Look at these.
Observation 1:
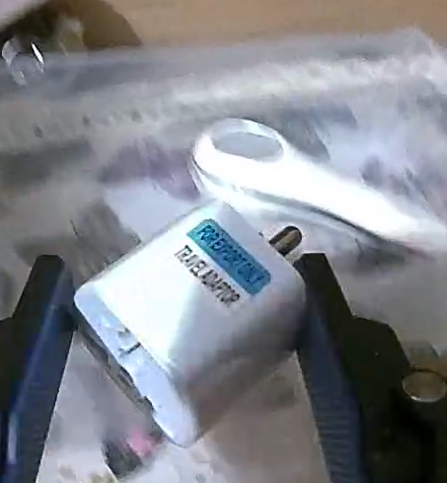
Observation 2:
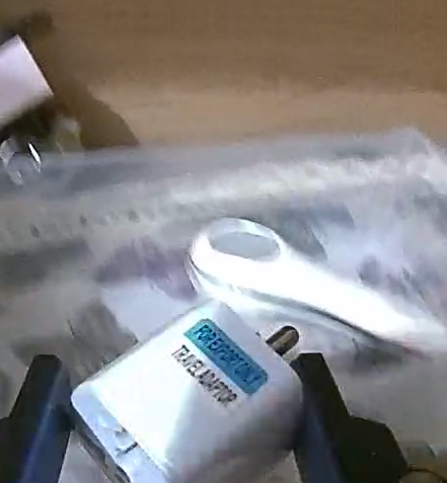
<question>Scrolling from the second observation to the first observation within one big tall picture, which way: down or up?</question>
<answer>Down</answer>
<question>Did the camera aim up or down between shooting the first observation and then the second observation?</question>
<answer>Up</answer>
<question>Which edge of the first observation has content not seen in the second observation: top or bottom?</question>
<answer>Bottom</answer>
